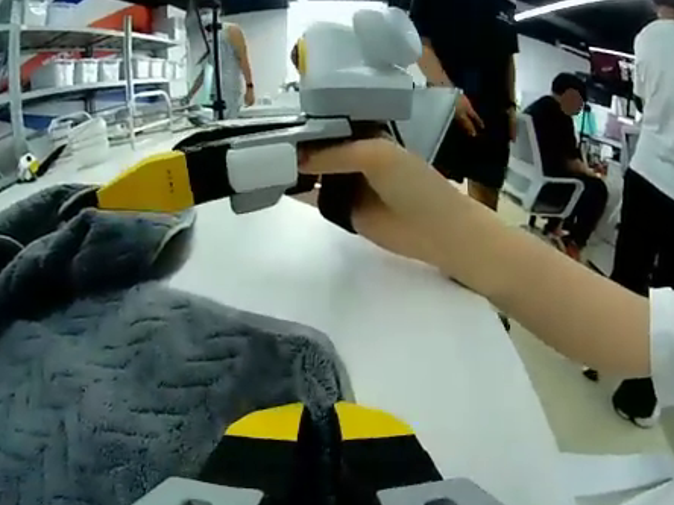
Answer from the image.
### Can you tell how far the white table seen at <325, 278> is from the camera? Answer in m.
About 0.218 m.

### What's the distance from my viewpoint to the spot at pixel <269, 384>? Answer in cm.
11.9 cm.

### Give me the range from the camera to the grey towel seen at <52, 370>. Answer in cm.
10.5 cm.

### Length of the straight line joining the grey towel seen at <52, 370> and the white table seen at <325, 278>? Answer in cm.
I'd say 18.0 cm.

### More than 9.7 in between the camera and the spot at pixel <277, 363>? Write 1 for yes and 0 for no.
0

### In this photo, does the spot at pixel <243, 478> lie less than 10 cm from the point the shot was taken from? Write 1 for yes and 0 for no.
1

